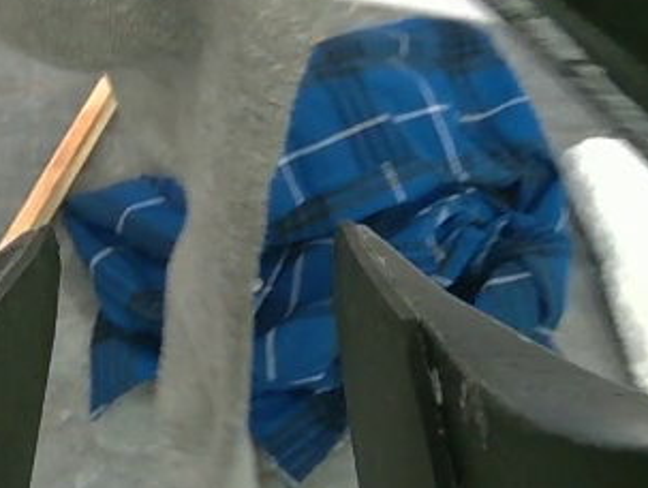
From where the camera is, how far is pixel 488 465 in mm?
74

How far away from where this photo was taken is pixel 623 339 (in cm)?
63.9

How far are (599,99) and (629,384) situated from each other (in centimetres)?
57.1

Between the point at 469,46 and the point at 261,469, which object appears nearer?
the point at 261,469

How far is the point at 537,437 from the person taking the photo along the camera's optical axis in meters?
0.065

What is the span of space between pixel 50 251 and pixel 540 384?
0.084 metres

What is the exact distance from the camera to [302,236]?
1.753 ft

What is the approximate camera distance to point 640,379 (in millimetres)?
622

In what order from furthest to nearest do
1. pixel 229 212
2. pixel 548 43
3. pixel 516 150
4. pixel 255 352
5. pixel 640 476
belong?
pixel 516 150 → pixel 255 352 → pixel 229 212 → pixel 548 43 → pixel 640 476

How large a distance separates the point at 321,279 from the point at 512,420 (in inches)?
18.52

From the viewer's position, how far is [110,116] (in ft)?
2.048

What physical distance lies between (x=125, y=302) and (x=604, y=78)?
0.444 meters

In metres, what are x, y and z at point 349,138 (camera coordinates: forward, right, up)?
(0.530, 0.015, 0.067)

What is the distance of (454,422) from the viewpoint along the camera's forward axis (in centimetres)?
8.3

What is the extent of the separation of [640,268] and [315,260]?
0.809 feet

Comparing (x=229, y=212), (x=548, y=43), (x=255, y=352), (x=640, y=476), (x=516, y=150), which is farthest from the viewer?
(x=516, y=150)

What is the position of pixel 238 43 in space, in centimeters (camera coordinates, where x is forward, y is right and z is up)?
(11.4, -1.2, 2.8)

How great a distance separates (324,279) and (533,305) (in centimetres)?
12.6

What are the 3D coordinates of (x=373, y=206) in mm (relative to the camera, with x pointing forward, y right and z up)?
(536, 30, 24)

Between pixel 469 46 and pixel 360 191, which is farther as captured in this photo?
pixel 469 46

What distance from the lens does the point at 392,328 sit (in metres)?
0.106

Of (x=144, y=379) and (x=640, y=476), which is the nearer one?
(x=640, y=476)

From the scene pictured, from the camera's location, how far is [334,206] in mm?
533
